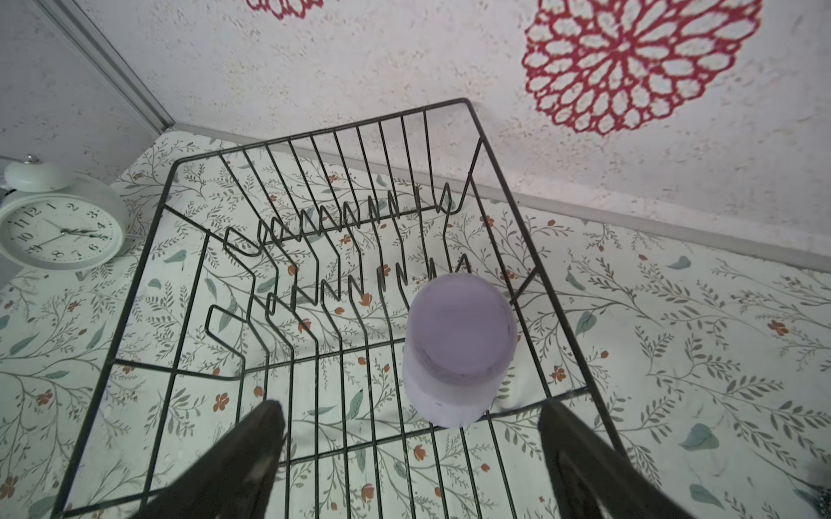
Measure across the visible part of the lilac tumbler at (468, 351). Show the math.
Physical size ≈ 5.7 cm
Endpoints: (405, 344), (512, 357)
Size in pixels = √((512 − 405)² + (357 − 344)²) = 108 px
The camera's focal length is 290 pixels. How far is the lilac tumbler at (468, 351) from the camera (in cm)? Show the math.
Distance from the camera = focal length × physical size ÷ size in pixels = 290 × 5.7 ÷ 108 = 15.3 cm
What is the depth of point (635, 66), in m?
0.27
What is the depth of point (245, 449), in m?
0.07
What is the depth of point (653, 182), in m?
0.35
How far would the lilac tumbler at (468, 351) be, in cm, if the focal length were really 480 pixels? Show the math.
Distance from the camera = focal length × physical size ÷ size in pixels = 480 × 5.7 ÷ 108 = 25.3 cm
